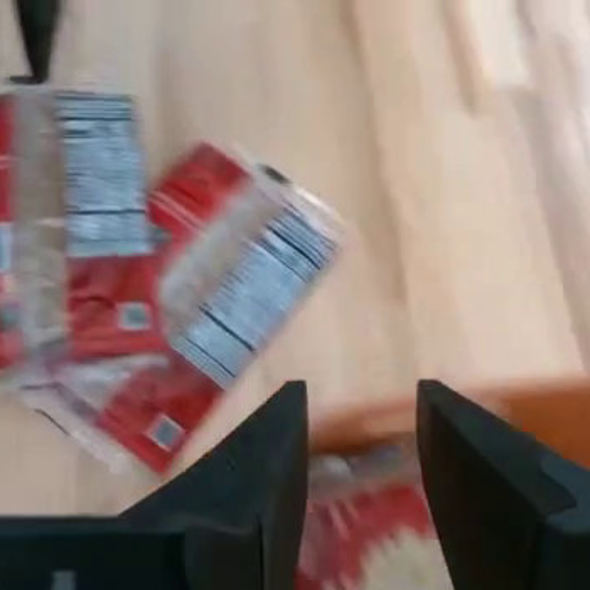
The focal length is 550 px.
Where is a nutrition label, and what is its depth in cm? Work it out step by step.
Position in the image: (96, 120)
Opposite edges: (67, 177), (141, 171)
Apparent size = sqrt((141 - 67)^2 + (177 - 171)^2) = 74 px
Actual size ≈ 3.8 cm
Distance = focal length * actual size / apparent size = 550 * 3.8 / 74 = 28.2 cm
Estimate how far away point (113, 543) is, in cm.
3.5
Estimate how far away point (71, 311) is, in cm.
26.3
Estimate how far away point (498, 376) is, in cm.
32.7
